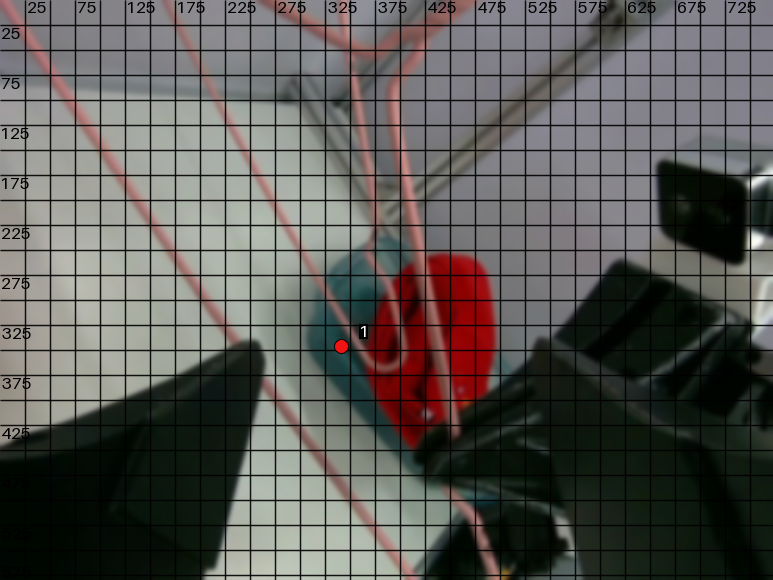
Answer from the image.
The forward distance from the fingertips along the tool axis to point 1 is 228 millimeters.
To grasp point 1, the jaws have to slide left.
